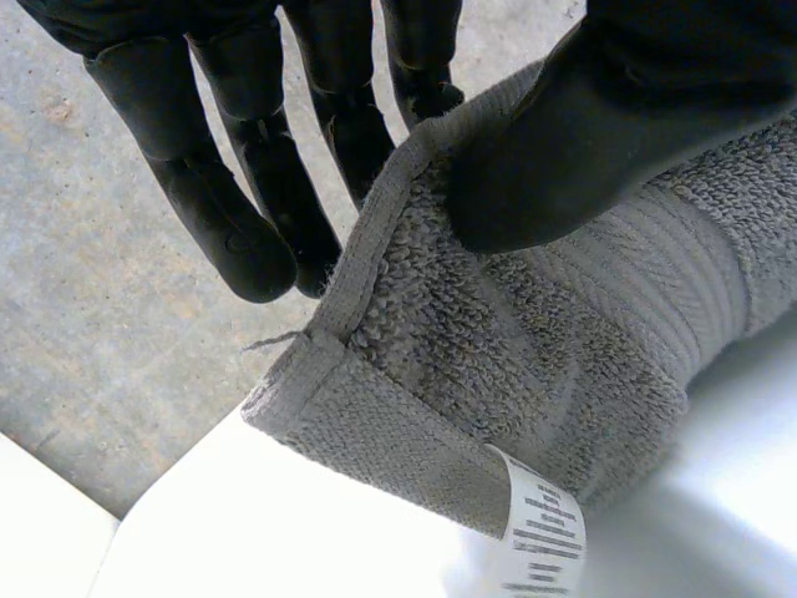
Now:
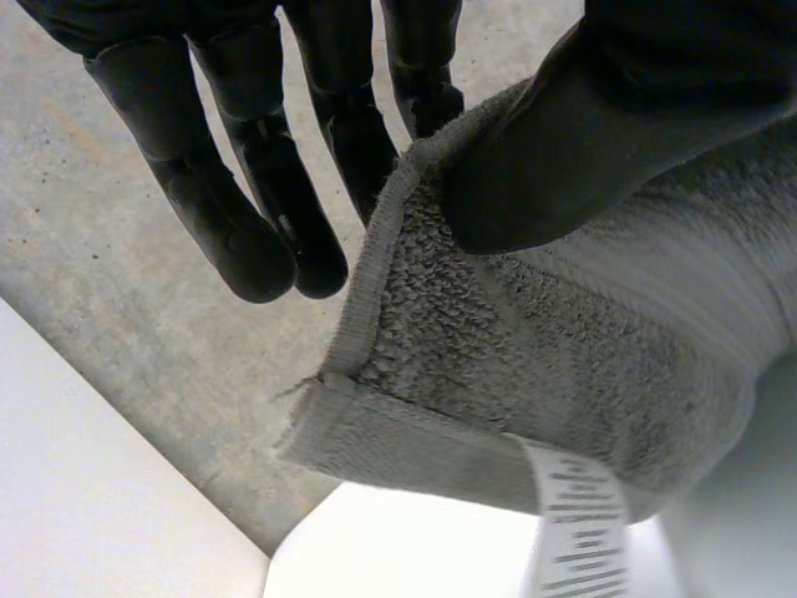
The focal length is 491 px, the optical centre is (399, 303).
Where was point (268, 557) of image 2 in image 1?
[118, 520]
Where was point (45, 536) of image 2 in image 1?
out of view
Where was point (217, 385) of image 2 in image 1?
[50, 335]
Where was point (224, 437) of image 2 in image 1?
[62, 393]
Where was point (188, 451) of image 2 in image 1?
[16, 410]
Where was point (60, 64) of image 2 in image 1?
out of view
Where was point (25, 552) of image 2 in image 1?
out of view
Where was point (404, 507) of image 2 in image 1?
[257, 458]
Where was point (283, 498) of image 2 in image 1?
[136, 457]
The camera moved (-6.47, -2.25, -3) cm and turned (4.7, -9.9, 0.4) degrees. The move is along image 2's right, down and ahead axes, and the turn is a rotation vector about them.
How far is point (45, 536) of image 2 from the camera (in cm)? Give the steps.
Match in image 1: out of view, so can't triangulate
Depth: about 44.5 cm
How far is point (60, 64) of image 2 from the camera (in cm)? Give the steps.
Match in image 1: out of view, so can't triangulate
Depth: about 64.0 cm
